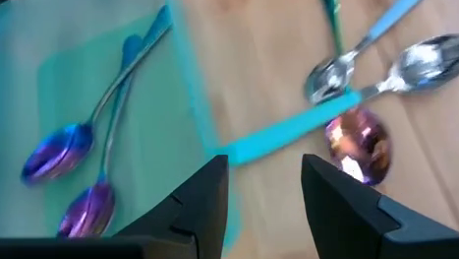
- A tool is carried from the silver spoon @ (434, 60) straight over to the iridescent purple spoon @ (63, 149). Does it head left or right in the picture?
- left
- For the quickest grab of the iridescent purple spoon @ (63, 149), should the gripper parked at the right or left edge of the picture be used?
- left
